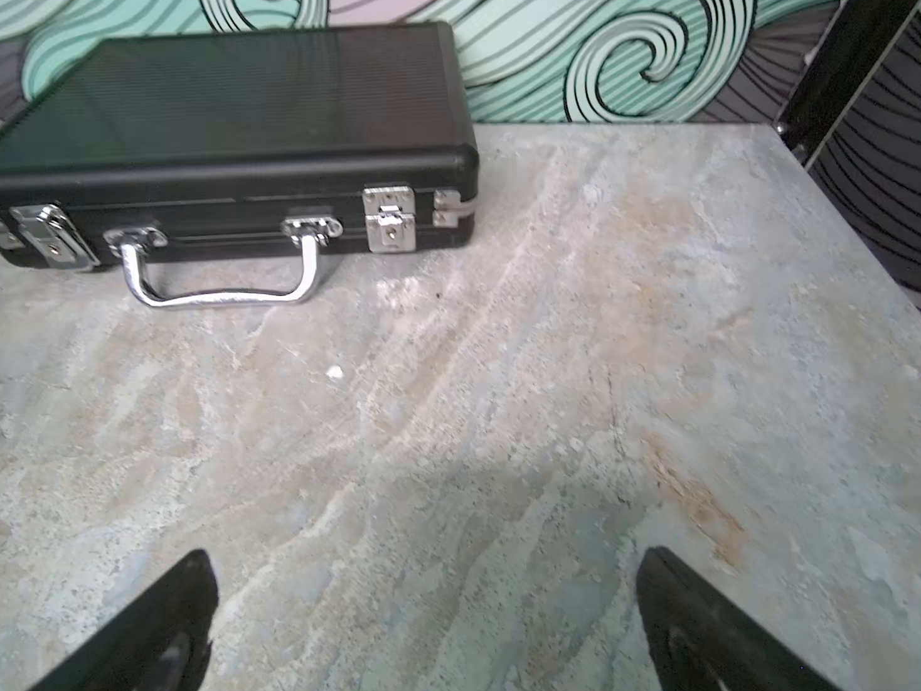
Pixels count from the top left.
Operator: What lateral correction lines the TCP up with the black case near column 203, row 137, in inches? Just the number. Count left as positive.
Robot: 5.0
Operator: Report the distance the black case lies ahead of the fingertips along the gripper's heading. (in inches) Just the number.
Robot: 8.1
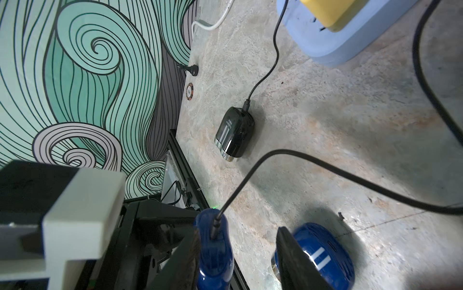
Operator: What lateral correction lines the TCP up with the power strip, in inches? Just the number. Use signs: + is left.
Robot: -2.7
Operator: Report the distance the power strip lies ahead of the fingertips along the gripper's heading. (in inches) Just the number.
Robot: 3.0
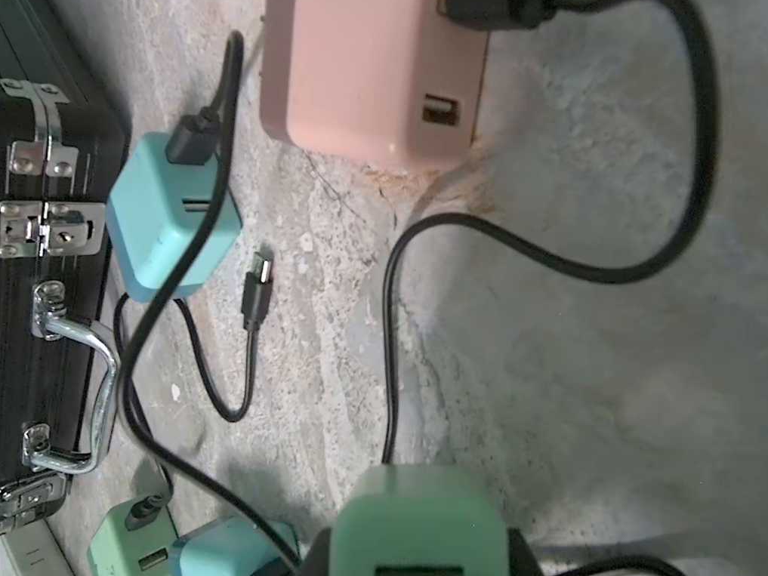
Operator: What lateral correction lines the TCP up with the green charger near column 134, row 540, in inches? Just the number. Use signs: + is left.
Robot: 5.1
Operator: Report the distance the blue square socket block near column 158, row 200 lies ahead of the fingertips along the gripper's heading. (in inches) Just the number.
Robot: 3.7
